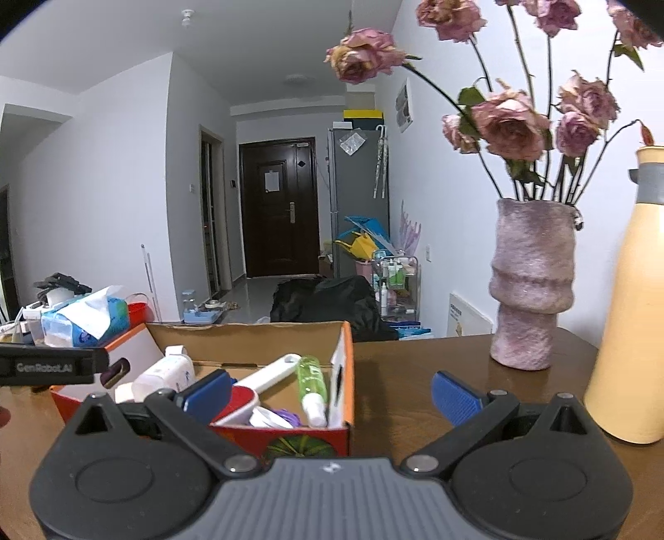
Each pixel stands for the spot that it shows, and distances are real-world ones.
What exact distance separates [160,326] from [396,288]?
62.47 inches

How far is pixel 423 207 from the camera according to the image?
1808 millimetres

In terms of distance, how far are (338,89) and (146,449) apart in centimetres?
467.4

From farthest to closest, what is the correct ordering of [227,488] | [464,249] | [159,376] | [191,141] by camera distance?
[191,141] > [464,249] > [159,376] > [227,488]

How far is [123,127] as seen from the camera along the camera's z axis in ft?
6.92

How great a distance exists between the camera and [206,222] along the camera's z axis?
3.44m

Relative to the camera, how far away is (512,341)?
398mm

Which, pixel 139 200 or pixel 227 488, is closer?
pixel 227 488

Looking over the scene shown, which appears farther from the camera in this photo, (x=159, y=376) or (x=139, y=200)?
(x=139, y=200)

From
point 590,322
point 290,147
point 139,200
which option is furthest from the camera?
point 290,147

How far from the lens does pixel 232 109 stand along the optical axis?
12.756 ft

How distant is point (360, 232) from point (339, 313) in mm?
1372

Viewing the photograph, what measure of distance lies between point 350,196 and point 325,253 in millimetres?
1881

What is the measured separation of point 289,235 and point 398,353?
4407 millimetres

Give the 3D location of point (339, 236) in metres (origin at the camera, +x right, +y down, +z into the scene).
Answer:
(0.057, -0.575, 2.767)

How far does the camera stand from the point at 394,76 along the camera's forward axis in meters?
2.04

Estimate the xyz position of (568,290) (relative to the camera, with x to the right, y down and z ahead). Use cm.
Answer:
(33.1, -1.3, 34.3)

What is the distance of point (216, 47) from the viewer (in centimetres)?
211.7

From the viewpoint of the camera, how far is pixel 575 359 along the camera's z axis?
39.7cm

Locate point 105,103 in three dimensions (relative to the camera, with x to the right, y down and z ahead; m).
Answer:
(-2.332, -2.006, 2.005)

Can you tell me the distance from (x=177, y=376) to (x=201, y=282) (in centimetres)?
322.7

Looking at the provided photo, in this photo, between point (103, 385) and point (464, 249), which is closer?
point (103, 385)

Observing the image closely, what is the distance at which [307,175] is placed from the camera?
445.6 centimetres
